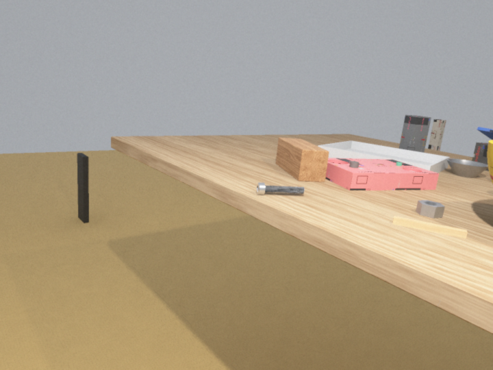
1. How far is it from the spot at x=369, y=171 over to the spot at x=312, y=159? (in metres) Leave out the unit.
0.101
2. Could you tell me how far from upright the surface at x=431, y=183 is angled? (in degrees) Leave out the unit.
0
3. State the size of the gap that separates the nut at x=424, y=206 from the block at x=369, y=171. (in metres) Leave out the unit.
0.111
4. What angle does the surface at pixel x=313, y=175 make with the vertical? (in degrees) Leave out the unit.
0
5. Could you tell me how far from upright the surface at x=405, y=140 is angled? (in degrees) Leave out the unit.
0
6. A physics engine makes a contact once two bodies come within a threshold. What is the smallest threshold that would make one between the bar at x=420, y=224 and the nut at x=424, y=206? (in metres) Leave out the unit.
0.056
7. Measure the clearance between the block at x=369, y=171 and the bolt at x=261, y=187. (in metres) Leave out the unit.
0.109
